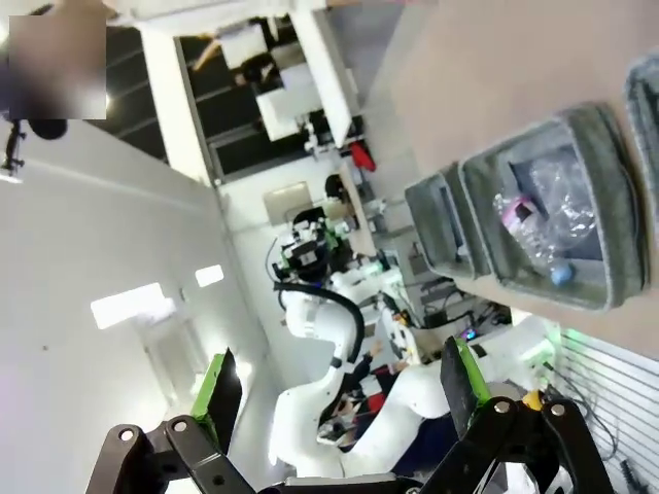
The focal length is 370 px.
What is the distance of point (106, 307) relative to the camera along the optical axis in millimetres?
2227

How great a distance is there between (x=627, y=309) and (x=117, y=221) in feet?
10.453

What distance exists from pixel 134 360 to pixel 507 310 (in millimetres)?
2719

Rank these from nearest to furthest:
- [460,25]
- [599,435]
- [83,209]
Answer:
[460,25] < [599,435] < [83,209]

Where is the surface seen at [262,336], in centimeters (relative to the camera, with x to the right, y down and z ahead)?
(-105.6, 127.9, 595.7)

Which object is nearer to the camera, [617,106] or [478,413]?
[478,413]

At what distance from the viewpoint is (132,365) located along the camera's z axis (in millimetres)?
2273

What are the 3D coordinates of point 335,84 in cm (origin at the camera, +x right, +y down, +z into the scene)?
(4.2, -89.3, 180.6)

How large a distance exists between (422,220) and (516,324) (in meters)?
0.378

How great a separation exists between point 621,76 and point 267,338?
606.4 cm

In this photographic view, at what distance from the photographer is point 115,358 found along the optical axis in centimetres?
211.9

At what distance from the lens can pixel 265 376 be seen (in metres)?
5.231

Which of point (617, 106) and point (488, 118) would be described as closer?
point (617, 106)

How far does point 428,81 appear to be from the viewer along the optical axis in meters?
0.733

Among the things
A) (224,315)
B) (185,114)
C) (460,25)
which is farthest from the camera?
(185,114)

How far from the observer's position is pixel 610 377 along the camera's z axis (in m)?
0.594

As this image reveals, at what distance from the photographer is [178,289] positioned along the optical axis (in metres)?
3.501

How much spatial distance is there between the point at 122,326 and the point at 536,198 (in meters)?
2.601

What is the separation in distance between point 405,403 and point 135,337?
2282mm

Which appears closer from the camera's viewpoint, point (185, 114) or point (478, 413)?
point (478, 413)

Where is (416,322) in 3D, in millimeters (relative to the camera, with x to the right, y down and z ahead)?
(571, 417, 2331)

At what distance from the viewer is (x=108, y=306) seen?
2.258 metres

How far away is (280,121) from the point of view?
499.2cm
